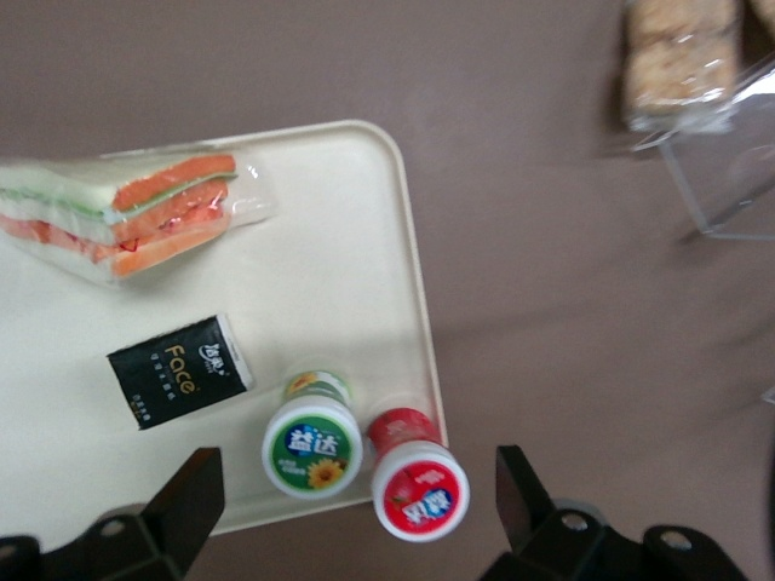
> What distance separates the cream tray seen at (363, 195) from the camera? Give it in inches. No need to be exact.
about 13 in
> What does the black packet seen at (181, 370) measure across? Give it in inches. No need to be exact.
about 3 in
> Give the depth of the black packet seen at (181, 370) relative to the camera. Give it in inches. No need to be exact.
about 12 in
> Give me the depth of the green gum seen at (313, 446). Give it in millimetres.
about 253 mm
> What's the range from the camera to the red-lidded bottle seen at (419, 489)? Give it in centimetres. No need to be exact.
about 27 cm
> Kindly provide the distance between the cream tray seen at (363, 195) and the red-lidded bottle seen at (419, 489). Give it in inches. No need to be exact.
about 8 in
